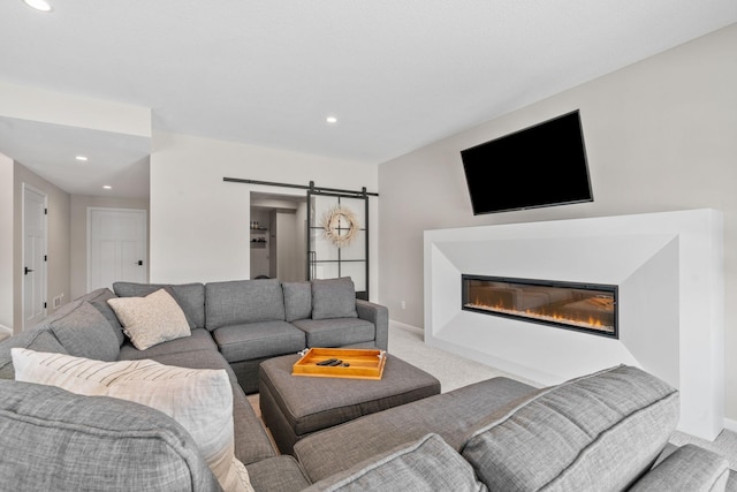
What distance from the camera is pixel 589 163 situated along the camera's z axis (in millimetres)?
2818

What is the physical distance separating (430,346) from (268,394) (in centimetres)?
233

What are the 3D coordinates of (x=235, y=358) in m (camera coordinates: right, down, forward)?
(-0.99, 0.84, 2.57)

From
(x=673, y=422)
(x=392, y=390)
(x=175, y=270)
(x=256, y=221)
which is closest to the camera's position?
(x=673, y=422)

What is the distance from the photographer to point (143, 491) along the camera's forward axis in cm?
41

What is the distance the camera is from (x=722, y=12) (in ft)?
6.52

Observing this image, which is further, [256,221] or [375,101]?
[256,221]

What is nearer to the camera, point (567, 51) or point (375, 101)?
point (567, 51)

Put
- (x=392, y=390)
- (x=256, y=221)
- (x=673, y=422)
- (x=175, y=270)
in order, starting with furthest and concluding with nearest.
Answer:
(x=256, y=221) → (x=175, y=270) → (x=392, y=390) → (x=673, y=422)

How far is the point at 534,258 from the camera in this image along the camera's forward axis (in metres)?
2.96

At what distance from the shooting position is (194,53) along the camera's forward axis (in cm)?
235

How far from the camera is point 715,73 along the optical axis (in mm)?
2166

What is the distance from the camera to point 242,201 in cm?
434

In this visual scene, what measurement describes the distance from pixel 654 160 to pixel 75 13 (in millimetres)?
3791

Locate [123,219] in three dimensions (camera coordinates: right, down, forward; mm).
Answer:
(-4692, -508, 6590)

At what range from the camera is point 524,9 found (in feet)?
6.36

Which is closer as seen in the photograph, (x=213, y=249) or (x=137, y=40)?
(x=137, y=40)

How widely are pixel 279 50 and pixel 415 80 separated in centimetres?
105

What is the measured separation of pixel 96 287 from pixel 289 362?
249 inches

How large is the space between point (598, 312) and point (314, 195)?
3.56 meters

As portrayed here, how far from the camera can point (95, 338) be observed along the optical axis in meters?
1.77

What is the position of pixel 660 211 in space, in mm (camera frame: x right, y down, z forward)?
(2045, -242, 2408)

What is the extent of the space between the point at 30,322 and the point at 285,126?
4.39 metres
